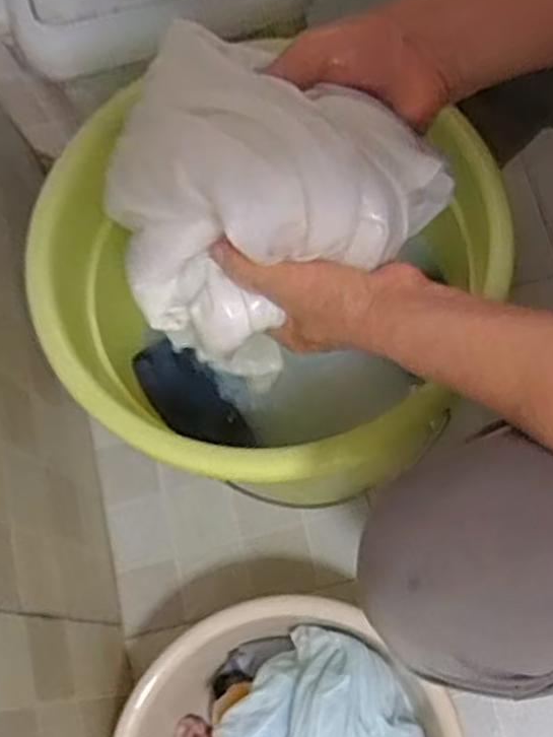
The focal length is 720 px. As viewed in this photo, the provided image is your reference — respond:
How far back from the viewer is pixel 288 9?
648 mm

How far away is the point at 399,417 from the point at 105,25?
0.390 m

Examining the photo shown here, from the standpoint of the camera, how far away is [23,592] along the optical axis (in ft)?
1.980

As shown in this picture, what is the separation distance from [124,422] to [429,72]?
29.7 centimetres

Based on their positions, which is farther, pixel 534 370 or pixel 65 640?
pixel 65 640

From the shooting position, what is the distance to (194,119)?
41.4 centimetres

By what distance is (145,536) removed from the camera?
831 millimetres

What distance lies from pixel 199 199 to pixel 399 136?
0.117 m

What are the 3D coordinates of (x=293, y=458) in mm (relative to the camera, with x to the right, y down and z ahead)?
(13, 65, 501)

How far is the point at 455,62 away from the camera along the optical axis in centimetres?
43.2

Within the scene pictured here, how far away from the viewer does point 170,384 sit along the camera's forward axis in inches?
26.80

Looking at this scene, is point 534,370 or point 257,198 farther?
point 257,198

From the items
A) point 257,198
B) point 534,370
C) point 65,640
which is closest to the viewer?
point 534,370

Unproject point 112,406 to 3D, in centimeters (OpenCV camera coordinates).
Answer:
(-11.2, 3.2, 53.5)

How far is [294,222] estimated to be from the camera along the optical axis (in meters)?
0.396

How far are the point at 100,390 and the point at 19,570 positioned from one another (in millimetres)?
186

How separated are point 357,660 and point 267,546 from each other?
0.195m

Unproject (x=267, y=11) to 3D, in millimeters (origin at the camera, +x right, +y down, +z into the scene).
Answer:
(0, -279, 649)

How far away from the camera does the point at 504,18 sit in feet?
1.360

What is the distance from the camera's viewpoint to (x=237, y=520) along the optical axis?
80.9 cm

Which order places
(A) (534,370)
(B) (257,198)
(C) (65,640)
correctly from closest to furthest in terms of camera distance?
(A) (534,370), (B) (257,198), (C) (65,640)

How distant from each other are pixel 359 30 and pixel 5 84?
1.995 ft
